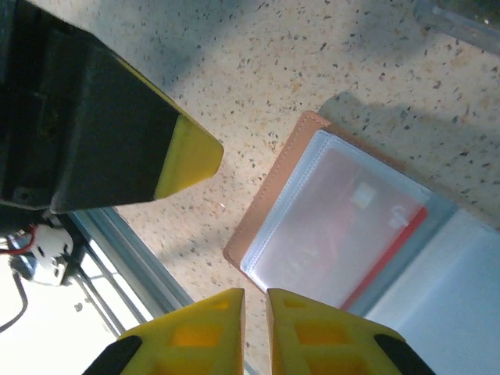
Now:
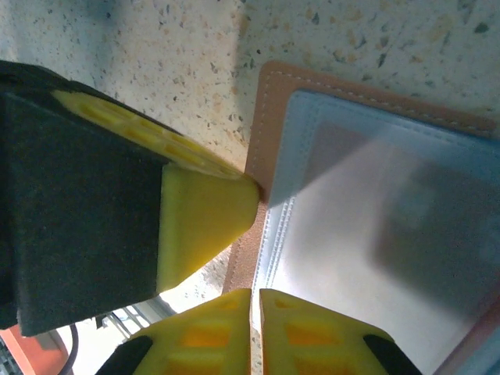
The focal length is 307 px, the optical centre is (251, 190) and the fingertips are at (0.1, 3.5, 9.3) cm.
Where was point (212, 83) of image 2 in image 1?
[264, 111]
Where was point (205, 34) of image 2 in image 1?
[269, 83]
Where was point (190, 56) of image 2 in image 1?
[254, 91]
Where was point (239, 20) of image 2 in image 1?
[294, 84]
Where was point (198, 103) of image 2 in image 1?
[249, 119]
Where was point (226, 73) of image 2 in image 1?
[276, 108]
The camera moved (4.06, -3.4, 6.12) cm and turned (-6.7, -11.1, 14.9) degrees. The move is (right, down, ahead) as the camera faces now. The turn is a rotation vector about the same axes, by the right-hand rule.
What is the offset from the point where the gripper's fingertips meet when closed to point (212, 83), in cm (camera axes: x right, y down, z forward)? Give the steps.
In image 1: (264, 111)
Lens distortion: small
Without the rotation = (264, 111) rotated by (6.7, 11.1, -14.9) degrees = (299, 61)
Shift in x = 299 - 212 = 87 px
Pixels from centre = 299 - 251 = 48 px
Depth = (focal length * move right - pixels from centre * move ahead) / shift = (307 * 4.06 - 48 * 6.12) / 87 = (1246.42 - 293.76) / 87 = 952.66 / 87 = 11.0 cm
Right of the camera = (x - centre x) * depth / focal length = (212 - 251) * 11.0 / 307 = -1.4 cm
Down from the camera = (y - centre y) * depth / focal length = (83 - 190) * 11.0 / 307 = -3.8 cm
Offset = (right, down, depth) - fingertips = (-1.4, -3.8, 11.0) - (0.1, 3.5, 9.3) = (-1.5, -7.3, 1.7) cm
Is that point where the fingertips would close? no
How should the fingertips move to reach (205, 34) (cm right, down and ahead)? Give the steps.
In image 1: (269, 83)
Lens distortion: small
Without the rotation = (269, 83) rotated by (6.7, 11.1, -14.9) degrees = (296, 29)
Shift in x = 296 - 205 = 91 px
Pixels from centre = 296 - 251 = 45 px
Depth = (focal length * move right - pixels from centre * move ahead) / shift = (307 * 4.06 - 45 * 6.12) / 91 = (1246.42 - 275.4) / 91 = 971.02 / 91 = 10.7 cm
Right of the camera = (x - centre x) * depth / focal length = (205 - 251) * 10.7 / 307 = -1.6 cm
Down from the camera = (y - centre y) * depth / focal length = (34 - 190) * 10.7 / 307 = -5.4 cm
Offset = (right, down, depth) - fingertips = (-1.6, -5.4, 10.7) - (0.1, 3.5, 9.3) = (-1.7, -8.9, 1.4) cm
Is that point where the fingertips would close? no
